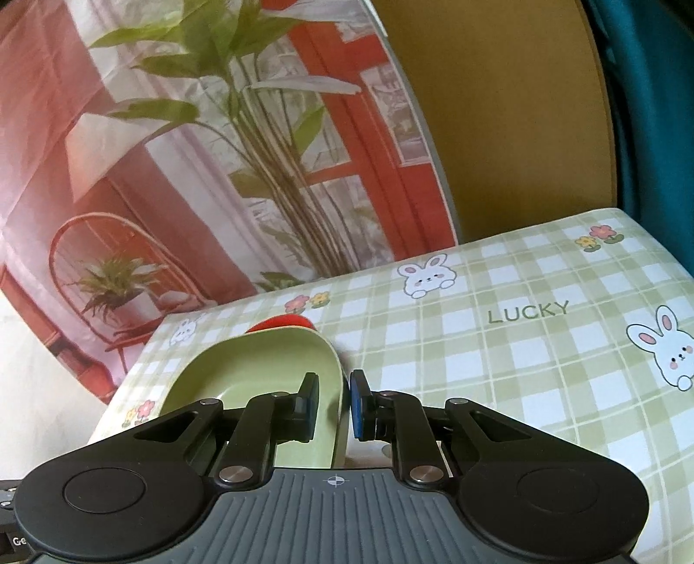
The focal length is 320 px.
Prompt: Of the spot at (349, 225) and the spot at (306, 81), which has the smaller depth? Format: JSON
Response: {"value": "spot at (306, 81)"}

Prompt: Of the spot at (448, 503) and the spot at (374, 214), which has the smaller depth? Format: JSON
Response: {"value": "spot at (448, 503)"}

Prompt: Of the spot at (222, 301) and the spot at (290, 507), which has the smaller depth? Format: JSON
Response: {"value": "spot at (290, 507)"}

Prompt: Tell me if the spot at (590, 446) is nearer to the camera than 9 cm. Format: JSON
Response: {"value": false}

